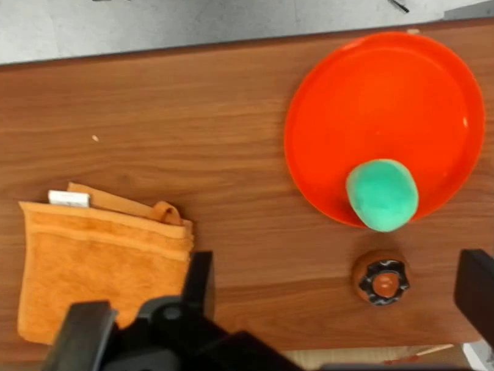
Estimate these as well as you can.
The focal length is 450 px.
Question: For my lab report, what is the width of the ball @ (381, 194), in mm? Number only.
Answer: 65

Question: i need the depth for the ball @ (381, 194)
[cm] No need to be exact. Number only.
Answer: 40

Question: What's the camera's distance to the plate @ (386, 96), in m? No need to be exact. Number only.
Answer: 0.43

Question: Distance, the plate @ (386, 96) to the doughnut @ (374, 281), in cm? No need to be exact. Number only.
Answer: 19

